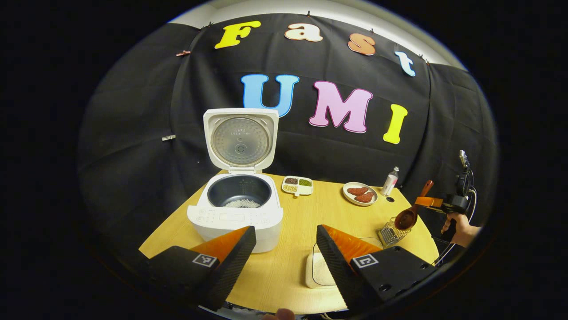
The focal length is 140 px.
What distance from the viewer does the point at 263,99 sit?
69.8cm

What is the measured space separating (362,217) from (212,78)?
114.5 centimetres

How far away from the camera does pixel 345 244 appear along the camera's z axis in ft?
0.314

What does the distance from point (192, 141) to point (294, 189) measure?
727mm

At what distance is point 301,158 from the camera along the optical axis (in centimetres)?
82.4

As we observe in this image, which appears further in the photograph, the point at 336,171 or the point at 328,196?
the point at 336,171

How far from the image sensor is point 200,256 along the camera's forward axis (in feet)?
0.209

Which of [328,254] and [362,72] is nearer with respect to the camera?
[328,254]

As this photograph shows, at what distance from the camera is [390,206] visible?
0.556 metres

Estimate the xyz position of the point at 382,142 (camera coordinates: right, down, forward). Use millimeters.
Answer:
(605, -144, 715)

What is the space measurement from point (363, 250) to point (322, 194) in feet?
1.989

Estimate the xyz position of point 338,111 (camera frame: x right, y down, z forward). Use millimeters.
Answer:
(299, -325, 697)

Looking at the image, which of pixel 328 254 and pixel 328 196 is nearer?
pixel 328 254

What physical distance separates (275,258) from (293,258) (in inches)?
1.98

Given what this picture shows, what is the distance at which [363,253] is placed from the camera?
0.246 feet

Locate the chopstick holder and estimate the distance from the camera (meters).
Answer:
(391,232), 0.317 meters

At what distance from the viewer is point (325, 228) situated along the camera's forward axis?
13.3 cm

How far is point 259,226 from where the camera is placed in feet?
0.822
